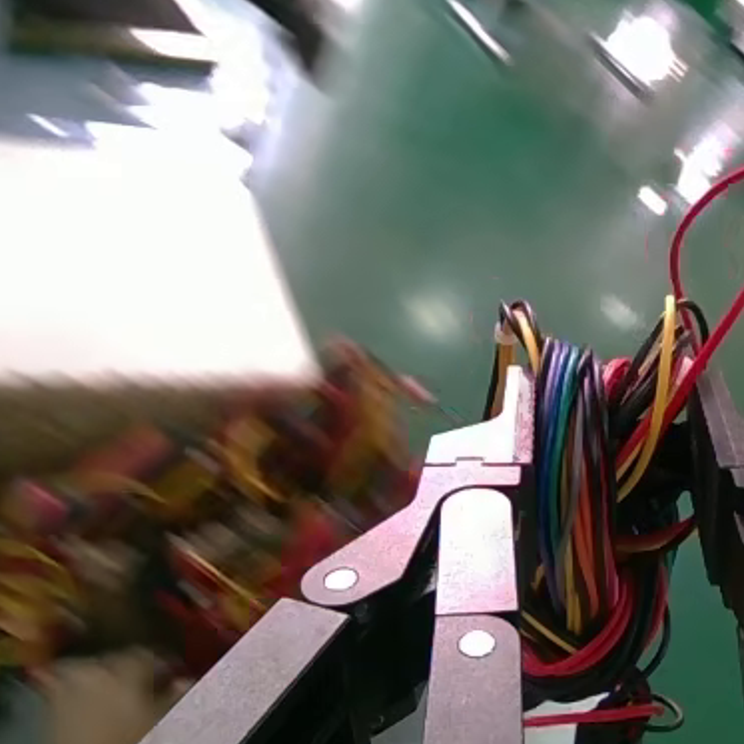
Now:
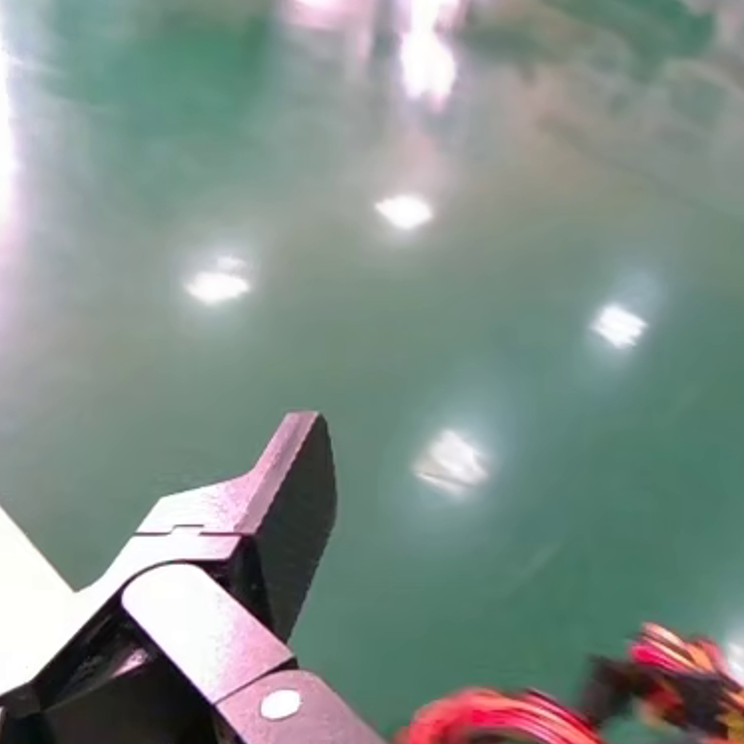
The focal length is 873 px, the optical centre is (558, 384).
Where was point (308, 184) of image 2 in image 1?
[584, 283]
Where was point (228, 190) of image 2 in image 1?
[519, 268]
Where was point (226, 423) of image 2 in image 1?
hidden
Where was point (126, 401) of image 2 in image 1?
hidden
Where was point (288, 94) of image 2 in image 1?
[588, 196]
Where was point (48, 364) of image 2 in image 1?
hidden
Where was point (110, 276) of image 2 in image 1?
[410, 313]
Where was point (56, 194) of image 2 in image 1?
[388, 228]
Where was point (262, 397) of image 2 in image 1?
hidden
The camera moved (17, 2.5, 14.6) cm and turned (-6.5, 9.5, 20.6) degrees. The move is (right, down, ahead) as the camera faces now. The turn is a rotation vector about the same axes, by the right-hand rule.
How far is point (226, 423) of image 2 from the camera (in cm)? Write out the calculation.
Match in image 1: hidden, so can't triangulate
Depth ~ 151.1 cm
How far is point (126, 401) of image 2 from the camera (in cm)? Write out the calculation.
Match in image 1: hidden, so can't triangulate
Depth ~ 148.4 cm
